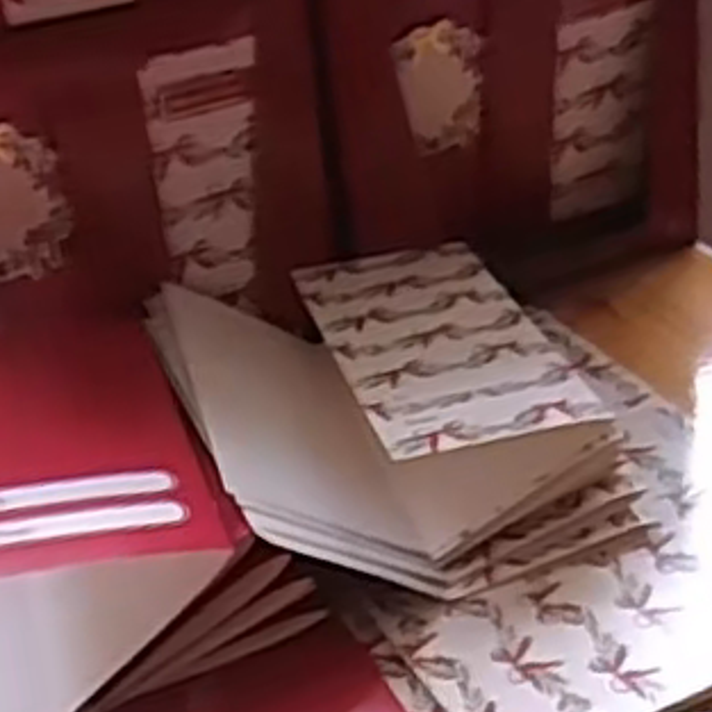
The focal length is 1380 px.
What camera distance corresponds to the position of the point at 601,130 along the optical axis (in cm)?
72.2

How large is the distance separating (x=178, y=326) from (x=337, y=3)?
0.532 ft

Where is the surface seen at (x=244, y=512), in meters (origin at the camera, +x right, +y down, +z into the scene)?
(-0.038, 0.054, 0.481)

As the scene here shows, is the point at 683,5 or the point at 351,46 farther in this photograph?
the point at 683,5

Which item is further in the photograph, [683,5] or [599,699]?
[683,5]

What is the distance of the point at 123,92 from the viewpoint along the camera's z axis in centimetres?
60.4

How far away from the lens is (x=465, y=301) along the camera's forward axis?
0.610 m

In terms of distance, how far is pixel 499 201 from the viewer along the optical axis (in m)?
0.704

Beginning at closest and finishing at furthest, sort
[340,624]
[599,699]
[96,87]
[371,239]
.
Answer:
[599,699] < [340,624] < [96,87] < [371,239]

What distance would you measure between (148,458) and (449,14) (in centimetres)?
26.5

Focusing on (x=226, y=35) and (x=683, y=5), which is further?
(x=683, y=5)

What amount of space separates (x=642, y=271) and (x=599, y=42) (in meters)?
0.134

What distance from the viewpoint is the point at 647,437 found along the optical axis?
593 millimetres

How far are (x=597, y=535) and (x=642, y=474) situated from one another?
4.4 centimetres

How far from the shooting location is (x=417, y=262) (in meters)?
0.648

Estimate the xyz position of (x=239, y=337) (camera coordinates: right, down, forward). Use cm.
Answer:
(-5.2, -0.8, 61.9)

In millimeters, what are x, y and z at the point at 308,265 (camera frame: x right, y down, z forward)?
(-23, -44, 667)

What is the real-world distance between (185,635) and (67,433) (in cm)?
9.2

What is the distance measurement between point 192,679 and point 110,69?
26.6 cm

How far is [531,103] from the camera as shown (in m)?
0.689

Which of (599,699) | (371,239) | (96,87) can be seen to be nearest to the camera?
(599,699)

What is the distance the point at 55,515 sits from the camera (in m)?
0.470

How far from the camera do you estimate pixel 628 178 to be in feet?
2.412
